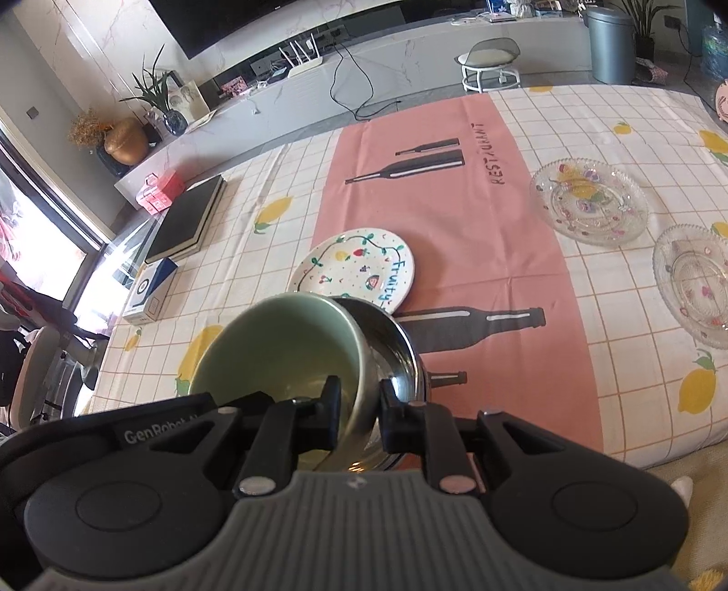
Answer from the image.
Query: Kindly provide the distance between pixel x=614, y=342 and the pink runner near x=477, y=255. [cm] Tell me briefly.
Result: Between pixel x=614, y=342 and the pink runner near x=477, y=255, the distance is 15.8 cm.
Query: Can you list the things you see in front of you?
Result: I can see a green bowl, a metal pan or bowl, a painted plate, two clear plates, a dark book, a small box, a pink runner, potted plants, a stool and a bin.
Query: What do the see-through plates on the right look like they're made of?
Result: Clear glass or plastic.
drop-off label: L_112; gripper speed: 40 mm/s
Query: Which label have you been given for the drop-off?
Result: L_112
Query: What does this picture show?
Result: A black gripper is holding a pale green bowl by its rim over a metal dish, at a table with a lemon-print cloth and a pink runner.
